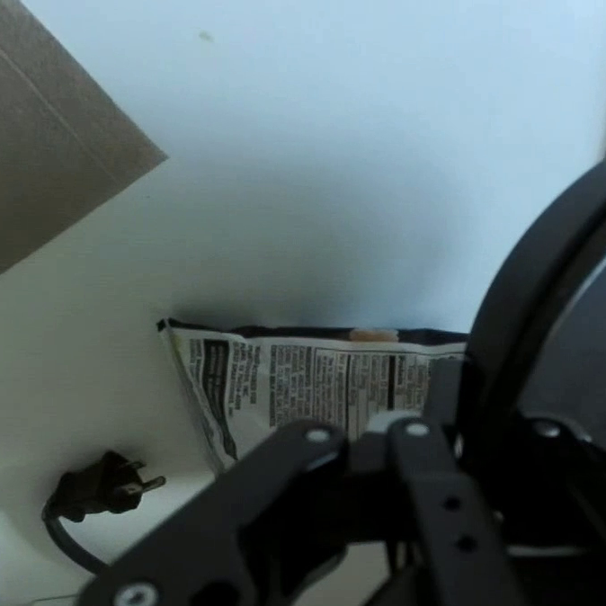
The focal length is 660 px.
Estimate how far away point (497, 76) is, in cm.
20.6
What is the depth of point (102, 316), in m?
0.275
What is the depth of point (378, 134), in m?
0.219
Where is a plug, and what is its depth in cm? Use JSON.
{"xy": [103, 488], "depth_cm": 34.2}
